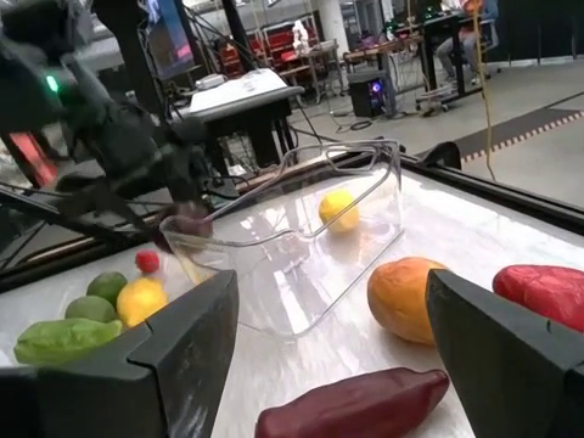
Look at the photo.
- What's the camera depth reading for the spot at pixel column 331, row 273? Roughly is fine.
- The spot at pixel column 331, row 273 sits about 15 in away.
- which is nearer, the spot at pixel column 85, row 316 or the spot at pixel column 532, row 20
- Looks like the spot at pixel column 85, row 316.
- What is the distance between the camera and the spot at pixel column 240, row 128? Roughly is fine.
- Depth: 42 in.
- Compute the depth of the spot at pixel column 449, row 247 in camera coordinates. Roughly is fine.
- I'd estimate 17 in.
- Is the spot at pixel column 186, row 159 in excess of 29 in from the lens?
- no
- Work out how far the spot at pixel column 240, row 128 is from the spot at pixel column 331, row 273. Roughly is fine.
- I'd say 30 in.
